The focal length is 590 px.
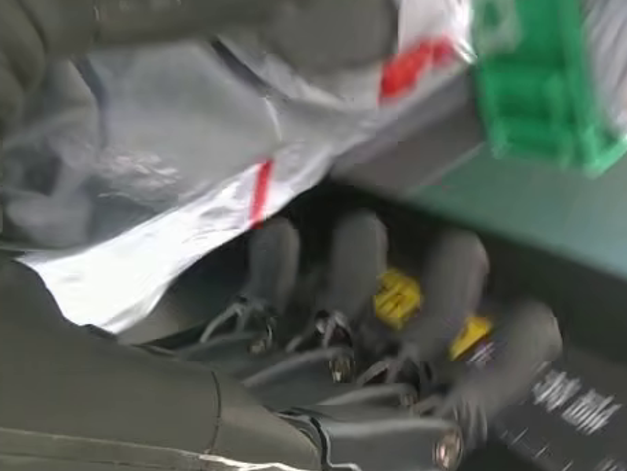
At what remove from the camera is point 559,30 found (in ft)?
1.459

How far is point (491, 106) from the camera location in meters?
0.534

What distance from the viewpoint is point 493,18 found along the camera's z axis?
19.39 inches

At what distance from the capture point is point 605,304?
0.733 feet

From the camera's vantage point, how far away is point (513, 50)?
1.620 feet

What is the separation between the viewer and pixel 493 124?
54.2cm

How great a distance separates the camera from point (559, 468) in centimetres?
18.7

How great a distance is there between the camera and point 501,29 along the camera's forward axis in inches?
19.41
